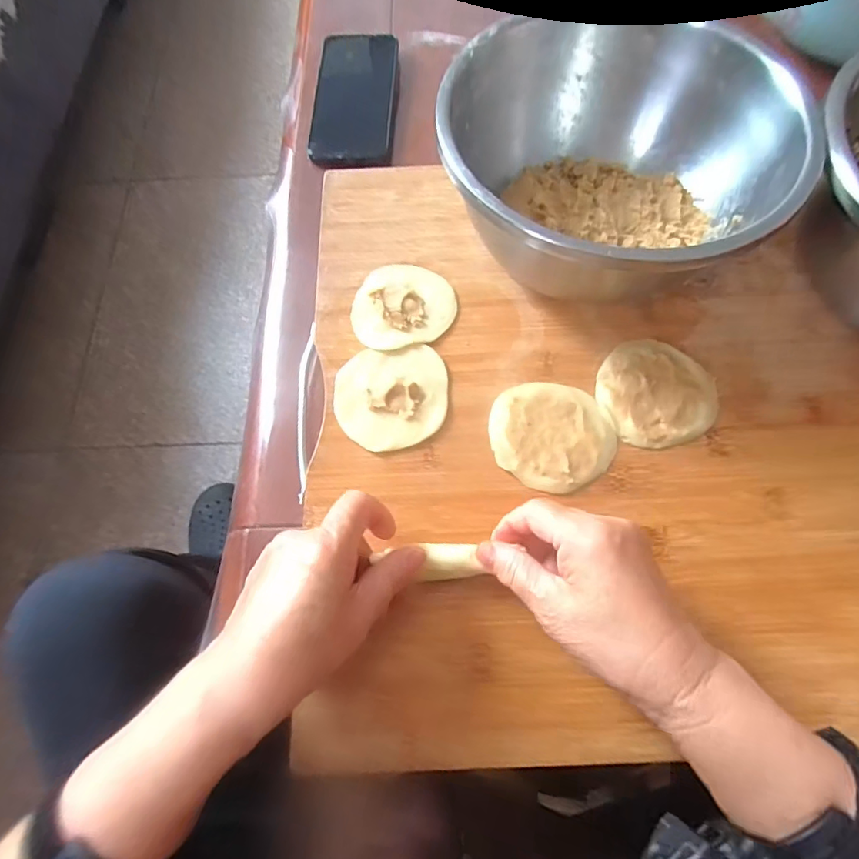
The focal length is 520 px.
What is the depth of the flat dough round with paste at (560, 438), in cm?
34.6
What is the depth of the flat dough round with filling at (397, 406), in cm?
36.0
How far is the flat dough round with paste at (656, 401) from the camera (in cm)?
35.7
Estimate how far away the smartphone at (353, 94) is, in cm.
48.9
